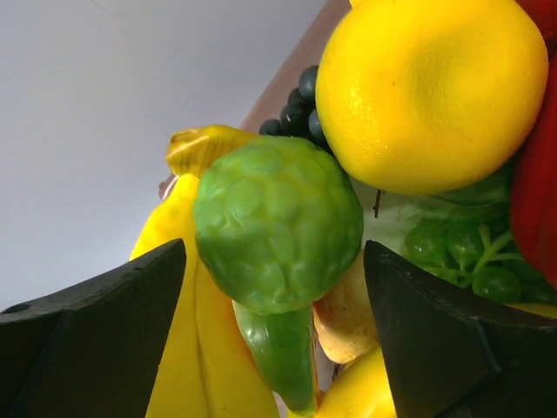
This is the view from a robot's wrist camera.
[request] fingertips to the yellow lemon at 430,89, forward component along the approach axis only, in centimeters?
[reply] 1.1 cm
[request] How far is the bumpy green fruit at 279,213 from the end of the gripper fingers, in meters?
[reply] 0.035 m
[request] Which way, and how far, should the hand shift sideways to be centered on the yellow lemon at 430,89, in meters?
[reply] right: 0.048 m
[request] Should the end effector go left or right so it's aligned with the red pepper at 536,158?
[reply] right
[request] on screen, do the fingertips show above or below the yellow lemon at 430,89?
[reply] below
